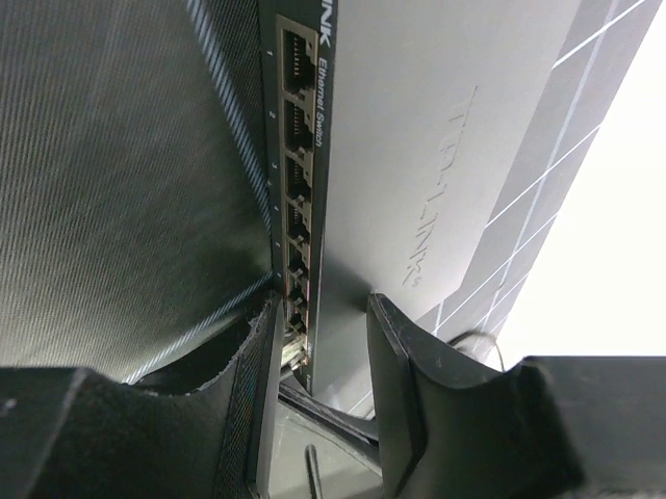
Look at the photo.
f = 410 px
Which is at a greater distance from the camera, the surface at 171,310 or the pale plug located at 296,351?
=> the pale plug located at 296,351
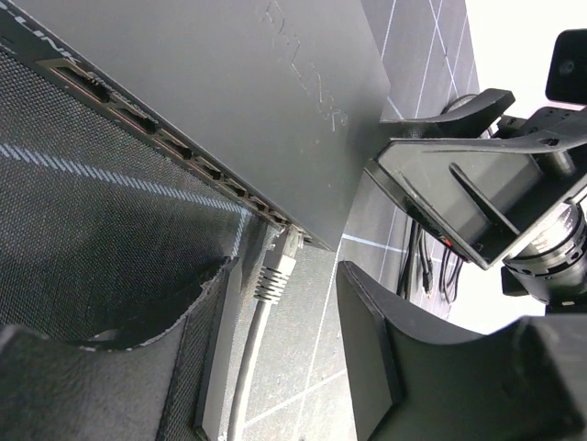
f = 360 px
Which is at a greater distance from the camera, the surface at 294,215 or the surface at 137,50?
=> the surface at 294,215
